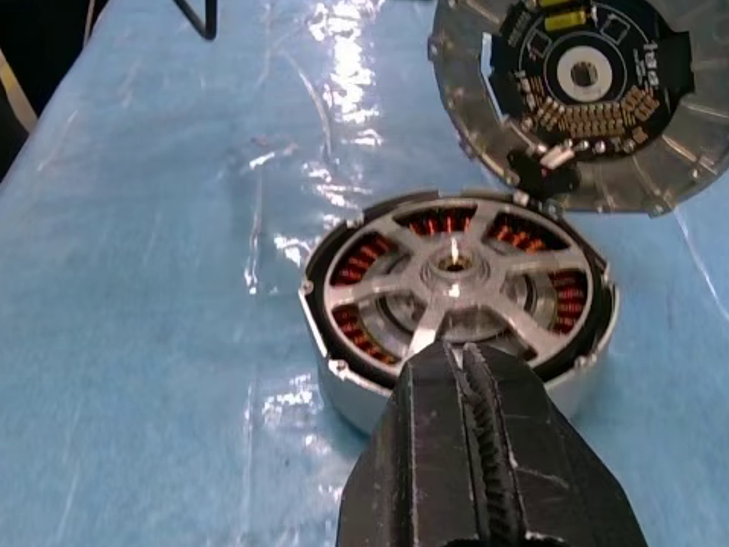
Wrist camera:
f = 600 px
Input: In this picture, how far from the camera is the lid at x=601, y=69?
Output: 0.178 m.
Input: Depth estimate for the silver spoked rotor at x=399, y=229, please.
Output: 0.194 m.
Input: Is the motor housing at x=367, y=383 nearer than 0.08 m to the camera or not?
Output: No.
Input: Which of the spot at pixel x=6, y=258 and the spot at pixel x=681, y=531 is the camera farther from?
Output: The spot at pixel x=6, y=258.
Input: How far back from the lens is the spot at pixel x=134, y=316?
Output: 0.227 m.
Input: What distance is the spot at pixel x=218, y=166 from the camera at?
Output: 0.304 m.
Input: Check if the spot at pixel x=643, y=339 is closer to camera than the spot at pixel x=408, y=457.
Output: No.
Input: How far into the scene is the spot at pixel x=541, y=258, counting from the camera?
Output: 0.182 m.
